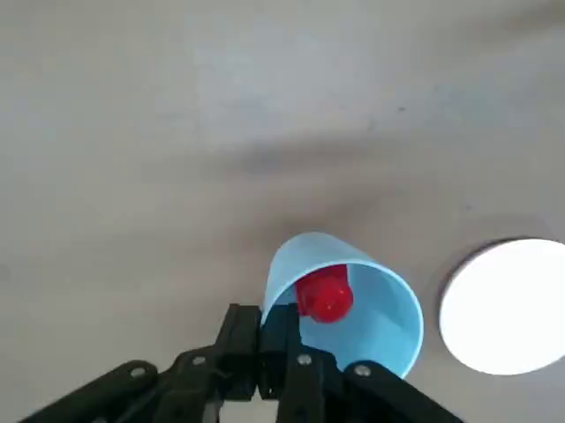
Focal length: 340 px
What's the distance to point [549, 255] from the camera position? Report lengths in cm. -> 38.6 centimeters
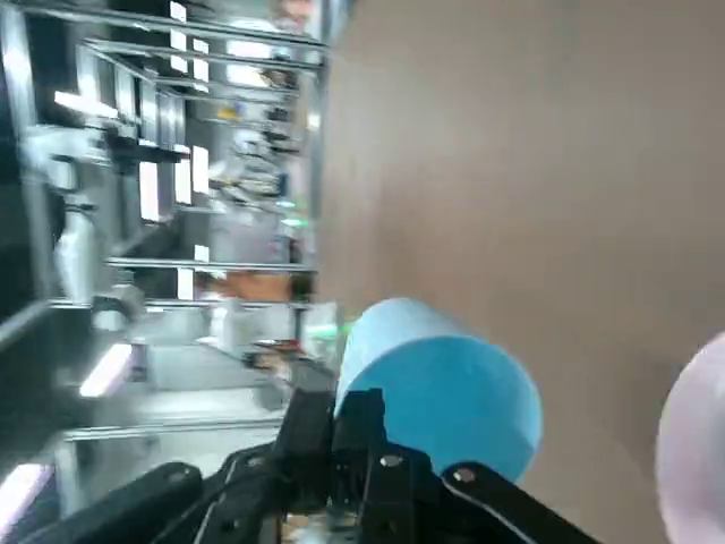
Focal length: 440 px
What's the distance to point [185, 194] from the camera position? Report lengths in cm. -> 526.0 centimeters
